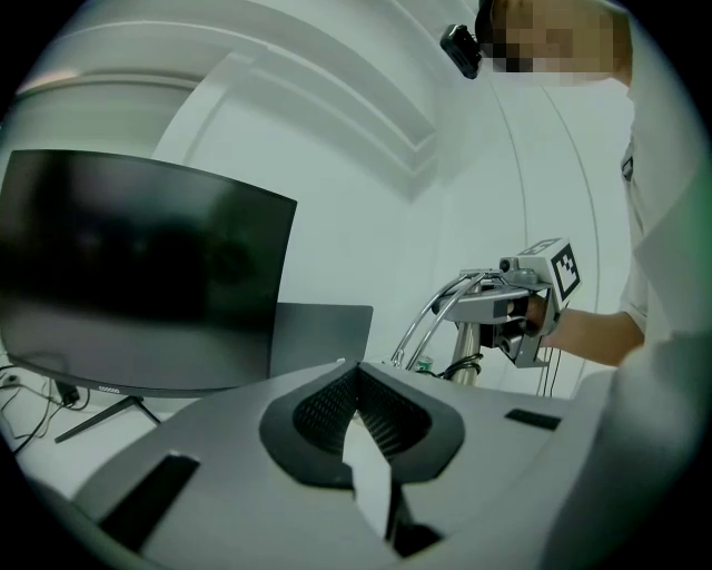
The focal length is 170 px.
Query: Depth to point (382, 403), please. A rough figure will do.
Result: 3 inches.
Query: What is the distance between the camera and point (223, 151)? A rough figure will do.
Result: 12 inches.
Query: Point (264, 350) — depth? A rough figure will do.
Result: 11 inches.
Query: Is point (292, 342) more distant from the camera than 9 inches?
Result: Yes.
